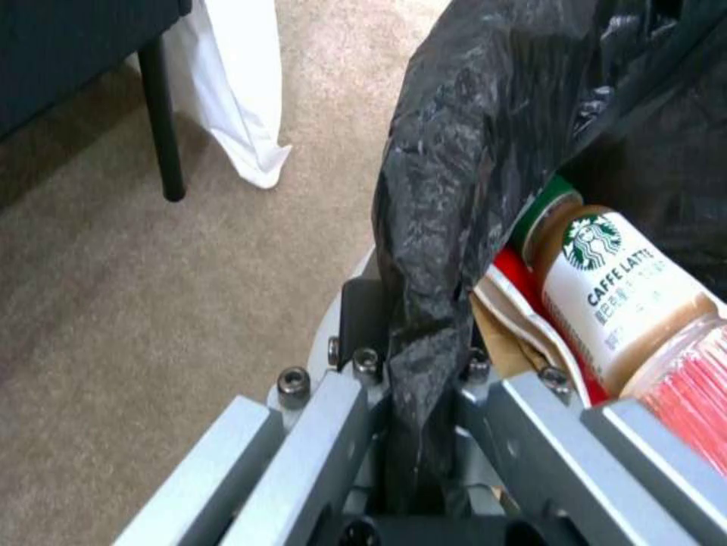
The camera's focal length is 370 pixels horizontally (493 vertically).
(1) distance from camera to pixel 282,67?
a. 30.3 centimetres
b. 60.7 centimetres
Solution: b
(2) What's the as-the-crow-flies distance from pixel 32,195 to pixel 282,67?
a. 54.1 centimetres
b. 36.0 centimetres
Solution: b
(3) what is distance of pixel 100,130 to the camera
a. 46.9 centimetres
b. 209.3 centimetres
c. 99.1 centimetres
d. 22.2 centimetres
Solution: a
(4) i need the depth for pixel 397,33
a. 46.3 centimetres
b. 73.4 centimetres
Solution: b
